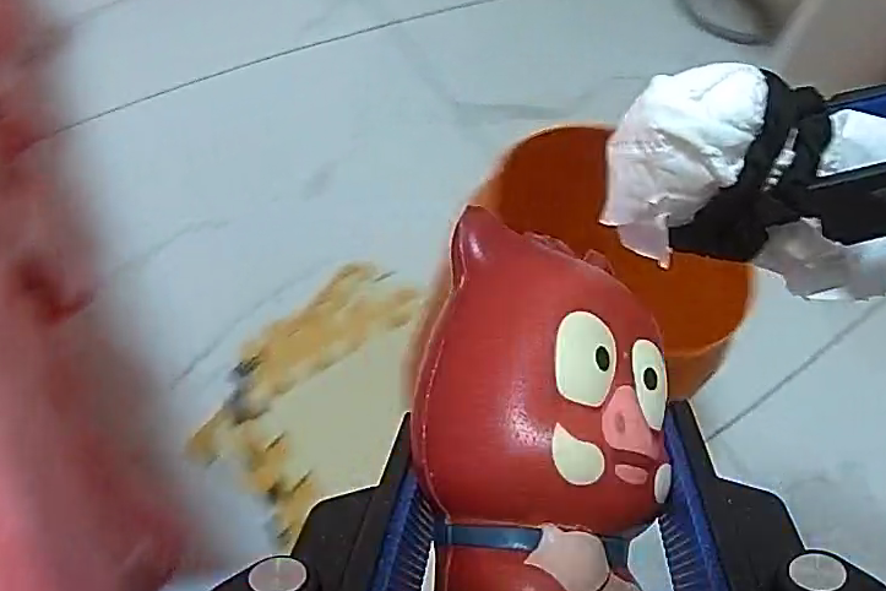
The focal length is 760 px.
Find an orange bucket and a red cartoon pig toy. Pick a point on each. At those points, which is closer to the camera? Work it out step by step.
Orange bucket: pixel (549, 186), depth ≈ 62.3 cm
Red cartoon pig toy: pixel (543, 380), depth ≈ 9.7 cm
Compare the depths: 9.7 < 62.3
Answer: red cartoon pig toy
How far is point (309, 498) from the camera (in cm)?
64.3
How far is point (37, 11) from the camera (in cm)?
98.1
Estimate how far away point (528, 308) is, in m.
0.103
